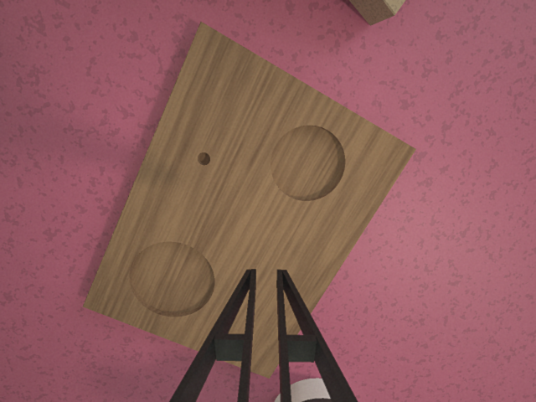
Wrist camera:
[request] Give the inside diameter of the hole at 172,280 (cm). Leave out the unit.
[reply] 5.1
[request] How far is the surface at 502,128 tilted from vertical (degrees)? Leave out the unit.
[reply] 90
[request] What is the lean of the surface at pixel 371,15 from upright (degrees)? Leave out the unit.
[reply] 0
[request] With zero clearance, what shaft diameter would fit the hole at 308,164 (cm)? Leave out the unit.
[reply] 4.2
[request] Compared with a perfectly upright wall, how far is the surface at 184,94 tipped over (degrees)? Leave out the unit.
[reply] 90
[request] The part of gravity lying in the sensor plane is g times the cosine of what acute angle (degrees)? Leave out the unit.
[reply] 76
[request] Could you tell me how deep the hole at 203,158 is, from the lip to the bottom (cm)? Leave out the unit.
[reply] 0.4
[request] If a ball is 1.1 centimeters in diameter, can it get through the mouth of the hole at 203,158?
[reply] No.
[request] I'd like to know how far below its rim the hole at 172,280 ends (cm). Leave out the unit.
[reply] 0.4
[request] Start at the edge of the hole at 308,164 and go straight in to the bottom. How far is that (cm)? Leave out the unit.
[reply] 0.4
